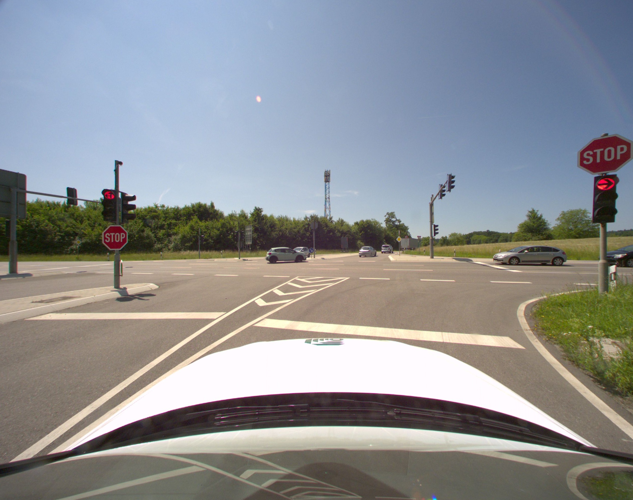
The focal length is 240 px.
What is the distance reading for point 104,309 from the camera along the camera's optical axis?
6.13m

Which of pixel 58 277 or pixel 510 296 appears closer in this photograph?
pixel 510 296

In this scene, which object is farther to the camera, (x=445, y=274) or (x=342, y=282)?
(x=445, y=274)

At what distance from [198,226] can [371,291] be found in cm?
4927

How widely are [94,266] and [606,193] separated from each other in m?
34.1

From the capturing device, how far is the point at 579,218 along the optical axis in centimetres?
7929

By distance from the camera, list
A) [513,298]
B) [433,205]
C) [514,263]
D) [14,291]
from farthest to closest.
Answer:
[433,205] > [514,263] > [14,291] > [513,298]

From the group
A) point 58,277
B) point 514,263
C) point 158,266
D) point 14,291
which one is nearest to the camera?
point 14,291

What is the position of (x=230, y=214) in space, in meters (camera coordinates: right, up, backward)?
(-23.11, 8.70, -60.64)

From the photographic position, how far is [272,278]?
39.5ft

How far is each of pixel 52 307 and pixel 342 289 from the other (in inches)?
323

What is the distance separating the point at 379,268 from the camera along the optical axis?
1631 centimetres

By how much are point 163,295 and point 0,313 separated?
332 centimetres

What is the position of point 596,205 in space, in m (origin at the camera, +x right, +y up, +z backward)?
(6.80, 1.06, -5.85)

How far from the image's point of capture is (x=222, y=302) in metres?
6.77

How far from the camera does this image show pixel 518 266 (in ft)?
54.9

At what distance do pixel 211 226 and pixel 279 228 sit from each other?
15.3 metres

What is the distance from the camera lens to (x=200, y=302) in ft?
22.6

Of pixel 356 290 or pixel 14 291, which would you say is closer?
pixel 356 290

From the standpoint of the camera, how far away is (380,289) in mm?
8798

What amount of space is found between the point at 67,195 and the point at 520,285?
29.8m

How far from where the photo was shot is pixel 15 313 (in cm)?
542

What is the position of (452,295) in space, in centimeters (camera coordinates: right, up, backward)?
(427, -148, -767)
